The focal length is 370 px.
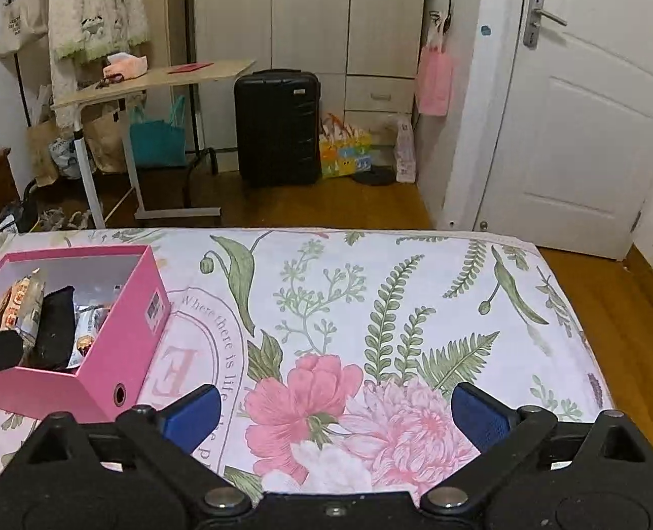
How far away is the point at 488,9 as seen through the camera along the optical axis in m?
0.94

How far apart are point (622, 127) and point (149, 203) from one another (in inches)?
78.04

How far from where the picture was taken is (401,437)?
1.132 ft

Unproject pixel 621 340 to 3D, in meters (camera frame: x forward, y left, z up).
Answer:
(1.060, -1.081, -0.246)

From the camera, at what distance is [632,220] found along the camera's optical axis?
130.2cm

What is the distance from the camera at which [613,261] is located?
1.44m

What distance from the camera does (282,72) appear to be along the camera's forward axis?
1.50 meters

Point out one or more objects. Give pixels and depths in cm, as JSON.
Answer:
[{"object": "pink box", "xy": [121, 336], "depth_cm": 34.8}]

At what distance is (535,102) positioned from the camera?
43.33 inches

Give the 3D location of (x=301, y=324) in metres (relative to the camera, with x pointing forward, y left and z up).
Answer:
(0.471, 0.032, -0.074)

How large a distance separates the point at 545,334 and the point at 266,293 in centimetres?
38.9

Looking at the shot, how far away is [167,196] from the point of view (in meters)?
1.58

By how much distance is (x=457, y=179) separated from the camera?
1.33 meters

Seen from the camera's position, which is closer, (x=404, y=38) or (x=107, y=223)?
(x=107, y=223)

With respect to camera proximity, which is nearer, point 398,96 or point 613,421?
point 613,421

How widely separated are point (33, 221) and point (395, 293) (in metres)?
1.30

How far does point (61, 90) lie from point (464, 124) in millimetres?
1533

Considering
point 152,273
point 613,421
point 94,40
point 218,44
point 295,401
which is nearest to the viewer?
point 613,421
